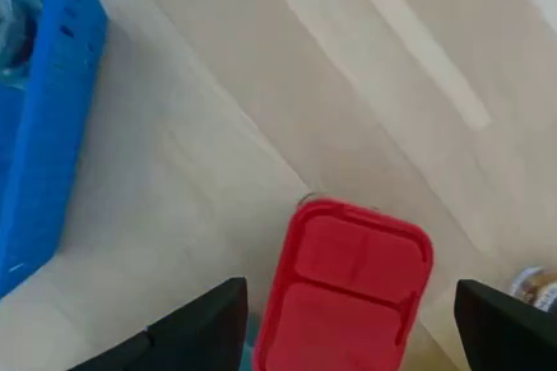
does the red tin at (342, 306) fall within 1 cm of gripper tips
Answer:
nope
